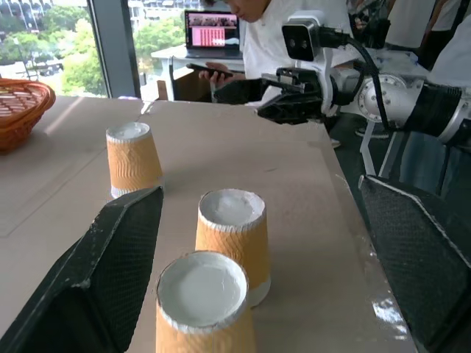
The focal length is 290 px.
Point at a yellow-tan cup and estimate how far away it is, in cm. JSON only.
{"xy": [203, 310], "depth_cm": 15.7}
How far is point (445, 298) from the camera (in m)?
0.061
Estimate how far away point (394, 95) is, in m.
0.339
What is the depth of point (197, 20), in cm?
126.9
